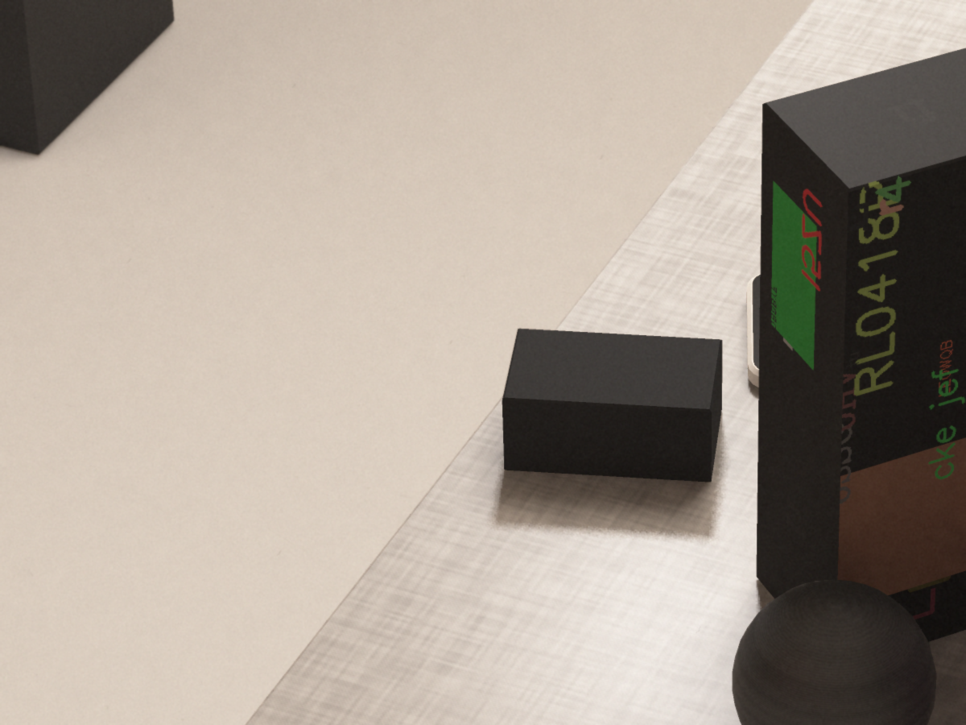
how about the box at (613, 404), is it farther than 2.2 m from the camera
A) No B) Yes
A
So how far away from us is the spot at pixel (662, 390) in this picture?
A) 1.5 m B) 2.9 m
A
What is the direct line distance between the spot at pixel (590, 39) and the box at (613, 404)?
A) 3.6 m B) 1.7 m
B
How far is the spot at pixel (101, 343) from me, looking through this camera?
A) 0.9 m B) 0.5 m C) 1.6 m D) 2.9 m
D
Which is closest to the camera between the spot at pixel (154, 499) and the spot at pixel (745, 655)?
A) the spot at pixel (154, 499) B) the spot at pixel (745, 655)
B
